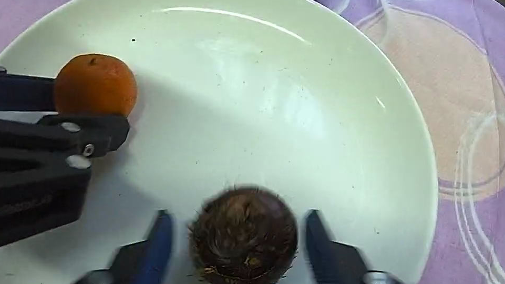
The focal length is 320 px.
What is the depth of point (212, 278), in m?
0.106
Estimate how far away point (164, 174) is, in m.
0.157
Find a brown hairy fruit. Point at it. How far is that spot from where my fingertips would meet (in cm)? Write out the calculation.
Where the fingertips would meet: at (242, 225), depth ~ 12.9 cm
Brown hairy fruit: at (244, 240), depth ~ 10.7 cm
Forward = object depth - fingertip depth = 10.7 - 12.9 = -2.2 cm
Right of the fingertips ~ 0.0 cm
Down from the fingertips ~ -0.1 cm
Distance = sqrt(forward**2 + right**2 + down**2) = sqrt((-2.2)**2 + 0.0**2 + (-0.1)**2) = 2.2 cm
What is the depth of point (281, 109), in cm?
18.1
